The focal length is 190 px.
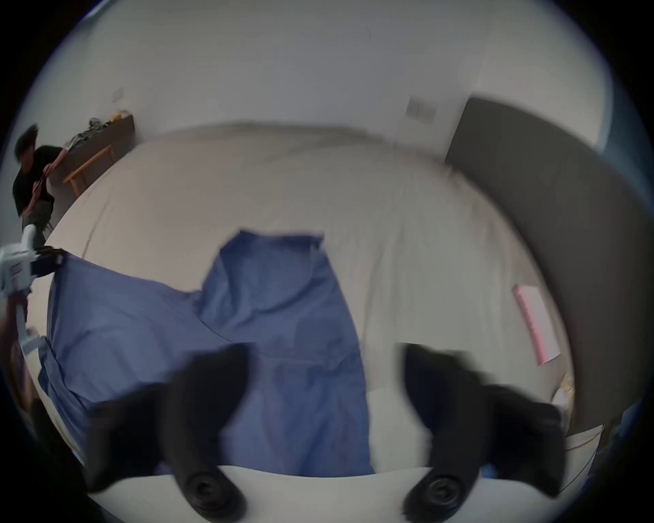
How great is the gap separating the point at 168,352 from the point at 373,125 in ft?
4.077

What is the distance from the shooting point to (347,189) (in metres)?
0.463

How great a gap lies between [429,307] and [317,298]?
0.583ft

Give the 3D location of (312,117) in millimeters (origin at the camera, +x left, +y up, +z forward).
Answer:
(80, 805, 887)

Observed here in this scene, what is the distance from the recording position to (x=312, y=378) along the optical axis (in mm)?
195

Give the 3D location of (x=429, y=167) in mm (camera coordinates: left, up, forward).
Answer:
(-460, 426, 730)

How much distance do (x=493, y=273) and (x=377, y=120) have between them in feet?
3.236

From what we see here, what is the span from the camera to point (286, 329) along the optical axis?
227 millimetres

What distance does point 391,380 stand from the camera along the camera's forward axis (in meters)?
0.202

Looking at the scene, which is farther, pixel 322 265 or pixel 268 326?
pixel 322 265

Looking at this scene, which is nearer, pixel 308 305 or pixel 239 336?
pixel 239 336

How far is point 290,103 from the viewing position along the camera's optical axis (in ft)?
2.687

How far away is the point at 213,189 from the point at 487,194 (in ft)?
3.390

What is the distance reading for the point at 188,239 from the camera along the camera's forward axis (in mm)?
297

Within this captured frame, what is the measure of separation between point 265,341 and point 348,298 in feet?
0.420

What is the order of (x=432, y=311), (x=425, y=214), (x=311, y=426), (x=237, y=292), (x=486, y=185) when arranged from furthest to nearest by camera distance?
(x=486, y=185) > (x=425, y=214) > (x=432, y=311) > (x=237, y=292) > (x=311, y=426)

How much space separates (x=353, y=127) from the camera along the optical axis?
92.5 cm

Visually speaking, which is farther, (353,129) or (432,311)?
(353,129)

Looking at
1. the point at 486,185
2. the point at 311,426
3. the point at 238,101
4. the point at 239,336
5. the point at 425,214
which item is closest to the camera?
the point at 311,426

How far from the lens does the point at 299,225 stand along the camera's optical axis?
0.352 metres

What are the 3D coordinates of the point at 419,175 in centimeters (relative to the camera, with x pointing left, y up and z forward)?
(-34.4, 32.1, 62.4)

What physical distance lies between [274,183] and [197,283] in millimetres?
301

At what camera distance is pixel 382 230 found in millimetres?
379
